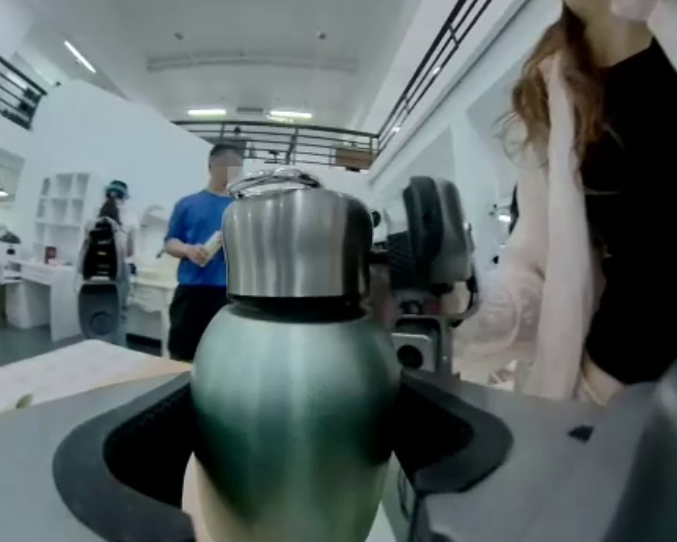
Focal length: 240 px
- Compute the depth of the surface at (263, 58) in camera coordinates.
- I'd estimate 4.347 m.
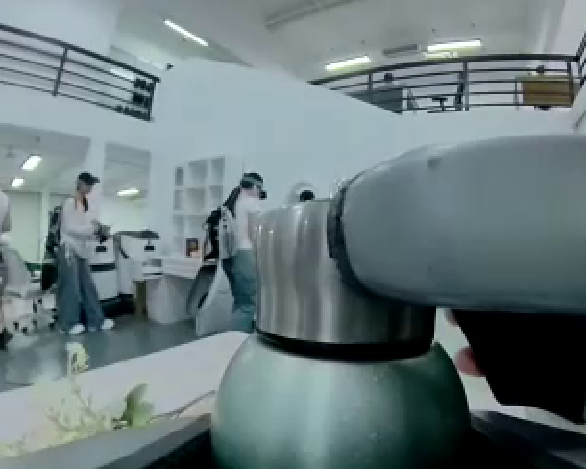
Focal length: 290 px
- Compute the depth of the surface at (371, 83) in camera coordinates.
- I'd estimate 4.193 m.
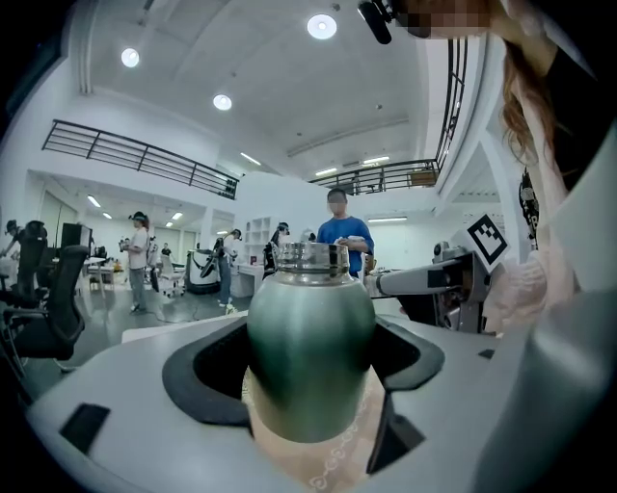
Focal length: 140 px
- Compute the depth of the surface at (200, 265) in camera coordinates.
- I'd estimate 2.906 m.
